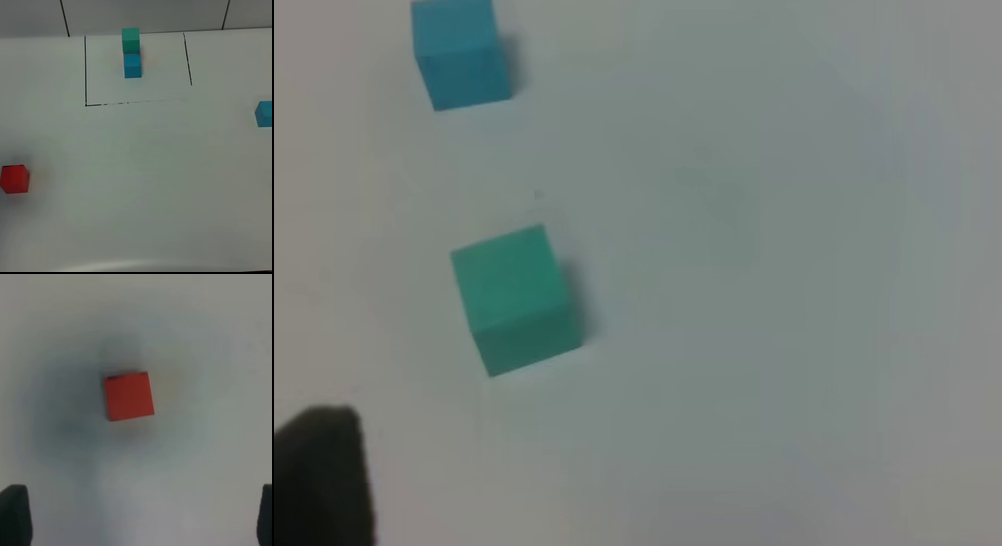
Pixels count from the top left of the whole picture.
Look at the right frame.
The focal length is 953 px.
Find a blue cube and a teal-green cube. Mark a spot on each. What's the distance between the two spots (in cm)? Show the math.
Blue cube: at (460, 47), depth ≈ 43.2 cm
Teal-green cube: at (516, 298), depth ≈ 34.8 cm
Gap in the image plane ≈ 11.2 cm
Depth gap = 43.2 − 34.8 = 8.4 cm
Total distance = √(gap in the image plane² + depth gap²) = √(11.2² + 8.4²) = 14.0 cm
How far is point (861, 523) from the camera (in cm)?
33.6
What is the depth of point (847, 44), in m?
0.49
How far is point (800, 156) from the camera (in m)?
0.44
